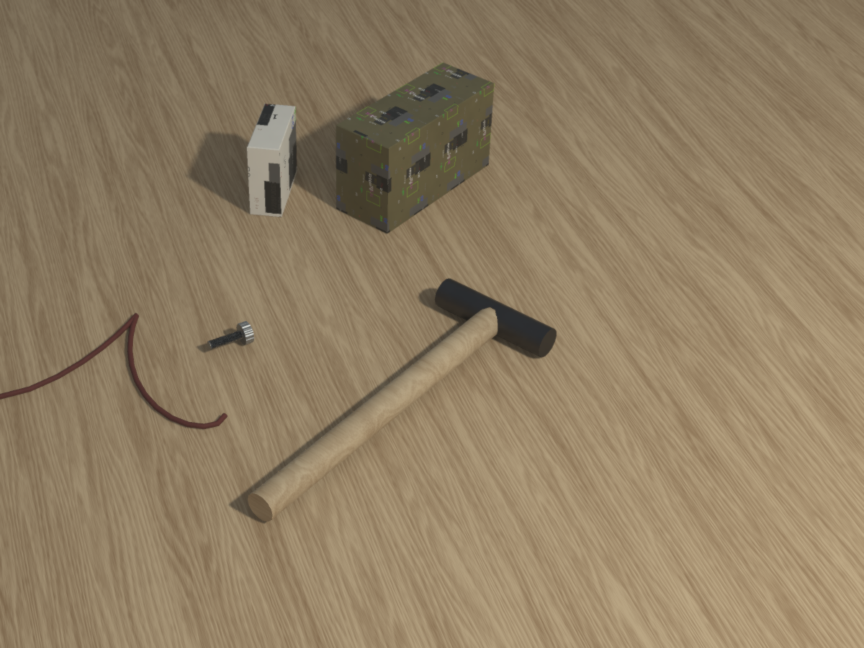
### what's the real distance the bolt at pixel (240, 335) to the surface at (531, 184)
The vector from the bolt at pixel (240, 335) to the surface at (531, 184) has a length of 0.37 metres.

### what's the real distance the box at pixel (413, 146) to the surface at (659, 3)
The vector from the box at pixel (413, 146) to the surface at (659, 3) has a length of 0.57 metres.

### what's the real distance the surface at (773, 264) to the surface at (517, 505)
The vector from the surface at (773, 264) to the surface at (517, 505) has a length of 0.41 metres.

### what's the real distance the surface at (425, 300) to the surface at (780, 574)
The vector from the surface at (425, 300) to the surface at (780, 574) has a length of 0.41 metres.

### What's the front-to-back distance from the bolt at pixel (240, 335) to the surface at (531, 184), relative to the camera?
Relative to the camera, the surface at (531, 184) is deeper than the bolt at pixel (240, 335) by 0.22 metres.

